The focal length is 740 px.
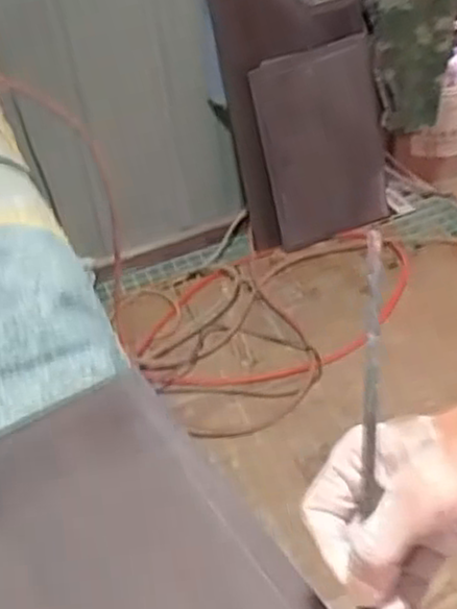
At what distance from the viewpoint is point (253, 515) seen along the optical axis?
1.679ft

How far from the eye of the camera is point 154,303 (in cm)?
191.6

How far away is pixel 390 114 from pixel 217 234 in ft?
1.776

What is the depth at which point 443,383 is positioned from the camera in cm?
162.1

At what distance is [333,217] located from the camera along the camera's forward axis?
217.5 cm

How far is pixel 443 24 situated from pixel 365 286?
0.638 m

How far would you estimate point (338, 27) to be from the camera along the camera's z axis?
1.809m

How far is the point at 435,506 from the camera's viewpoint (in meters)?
0.350

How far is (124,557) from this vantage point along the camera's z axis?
0.489 metres

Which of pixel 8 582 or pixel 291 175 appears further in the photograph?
pixel 291 175

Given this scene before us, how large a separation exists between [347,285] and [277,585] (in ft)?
4.740

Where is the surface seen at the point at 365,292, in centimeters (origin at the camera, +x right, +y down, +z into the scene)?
(32.9, -3.2, 185.5)

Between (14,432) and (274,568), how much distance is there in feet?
0.758

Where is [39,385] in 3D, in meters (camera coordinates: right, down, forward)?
(-0.163, 0.069, 0.627)

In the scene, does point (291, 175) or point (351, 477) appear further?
point (291, 175)

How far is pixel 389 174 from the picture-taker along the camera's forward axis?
2.174 metres

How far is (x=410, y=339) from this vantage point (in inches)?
68.15

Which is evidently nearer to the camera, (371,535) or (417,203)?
(371,535)

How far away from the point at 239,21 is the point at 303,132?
369mm

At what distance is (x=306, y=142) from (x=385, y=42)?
319mm

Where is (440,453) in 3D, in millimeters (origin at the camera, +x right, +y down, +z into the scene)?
(97, 68, 361)

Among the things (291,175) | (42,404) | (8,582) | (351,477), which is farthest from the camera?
(291,175)

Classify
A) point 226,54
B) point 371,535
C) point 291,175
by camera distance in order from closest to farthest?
point 371,535, point 226,54, point 291,175
